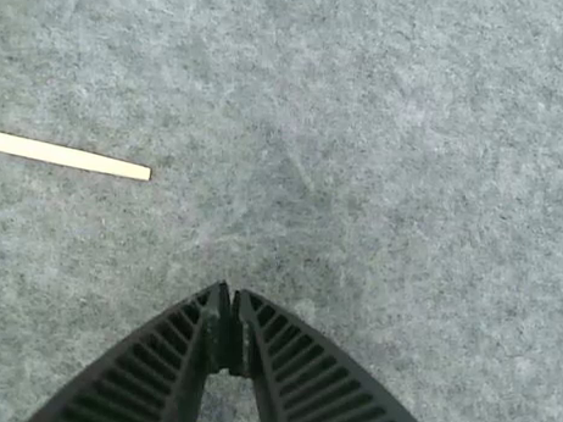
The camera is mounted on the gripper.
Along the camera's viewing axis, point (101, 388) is 3.7 inches out.
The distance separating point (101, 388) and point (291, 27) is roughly 7.0 inches.
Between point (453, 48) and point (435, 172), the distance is 2.8 inches.
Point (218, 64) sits 8.2 inches from the camera.
